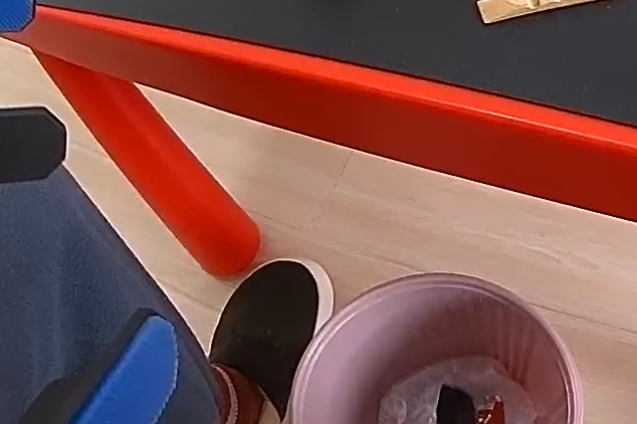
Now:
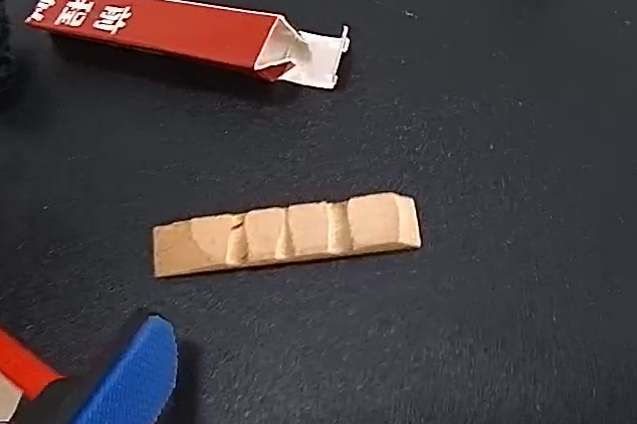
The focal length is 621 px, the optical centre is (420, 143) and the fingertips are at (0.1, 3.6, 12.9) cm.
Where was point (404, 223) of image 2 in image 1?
out of view
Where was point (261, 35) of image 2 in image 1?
out of view
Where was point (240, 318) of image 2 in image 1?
[540, 36]
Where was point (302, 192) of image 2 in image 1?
out of view
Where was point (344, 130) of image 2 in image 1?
out of view
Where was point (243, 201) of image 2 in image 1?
out of view
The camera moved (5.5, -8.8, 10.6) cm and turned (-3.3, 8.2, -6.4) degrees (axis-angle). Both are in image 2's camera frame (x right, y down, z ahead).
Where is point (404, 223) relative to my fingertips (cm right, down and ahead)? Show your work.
Match in image 1: out of view, so can't triangulate
Depth by eye ≈ 13.4 cm
Right of the camera = (x - centre x) × depth / focal length = (404 - 420) × 13.4 / 621 = -0.3 cm
Down from the camera = (y - centre y) × depth / focal length = (223 - 143) × 13.4 / 621 = 1.7 cm
From the fingertips = (right, down, depth) - fingertips = (-0.3, 1.7, 13.4) - (0.1, 3.6, 12.9) = (-0.4, -1.9, 0.5) cm
If I closed now, would that point be between the fingertips? maybe
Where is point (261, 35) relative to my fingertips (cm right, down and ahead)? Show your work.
Match in image 1: out of view, so can't triangulate
Depth by eye ≈ 14.4 cm
Right of the camera = (x - centre x) × depth / focal length = (261 - 420) × 14.4 / 621 = -3.7 cm
Down from the camera = (y - centre y) × depth / focal length = (35 - 143) × 14.4 / 621 = -2.5 cm
From the fingertips = (right, down, depth) - fingertips = (-3.7, -2.5, 14.4) - (0.1, 3.6, 12.9) = (-3.8, -6.1, 1.5) cm
If I closed now, would that point be between the fingertips? no
